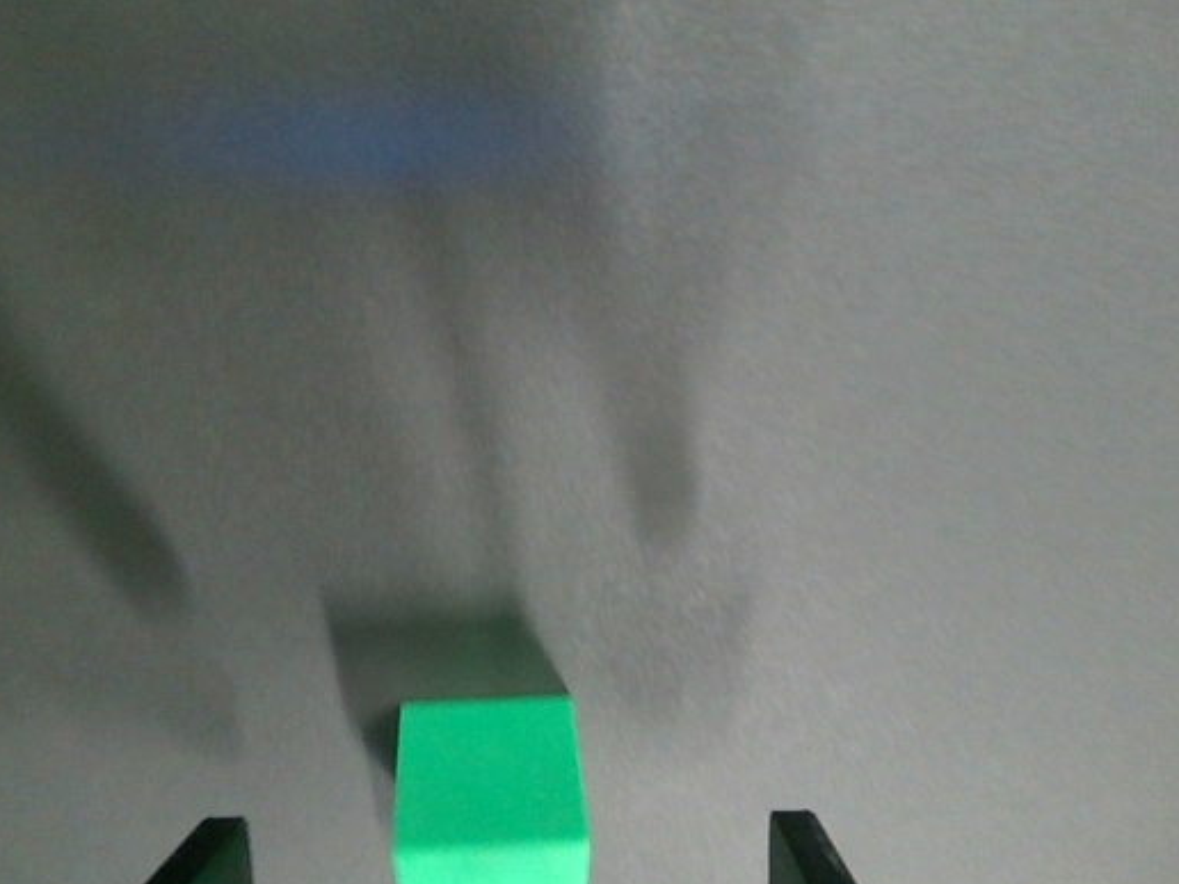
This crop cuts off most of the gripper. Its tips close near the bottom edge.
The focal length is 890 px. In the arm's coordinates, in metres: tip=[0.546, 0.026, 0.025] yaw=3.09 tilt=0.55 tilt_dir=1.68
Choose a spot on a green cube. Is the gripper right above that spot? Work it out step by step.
Green cube: at (492, 825)
Spot straight below the gripper: (513, 872)
Error right in the image ≈ -0.003 m
Error up in the image ≈ 0.012 m
Image right, in the arm's axes = (cos(yaw), sin(yaw)) = (cos(3.09), sin(3.09)) = (-0.999, 0.052)
Image up, in the arm's axes = (-sin(yaw), cos(yaw)) = (-0.052, -0.999)
Move = error right × image right + error up × image up = -0.003 × (-0.999, 0.052) + 0.012 × (-0.052, -0.999) = (0.002, -0.012) m
New position = tip + move = (0.546, 0.026) + (0.002, -0.012) = (0.548, 0.014) m
Distance to move = √(0.002² + (-0.012)²) = 0.012 m
Lined up (within 0.02 m)? 0.012 < 0.02, so yes
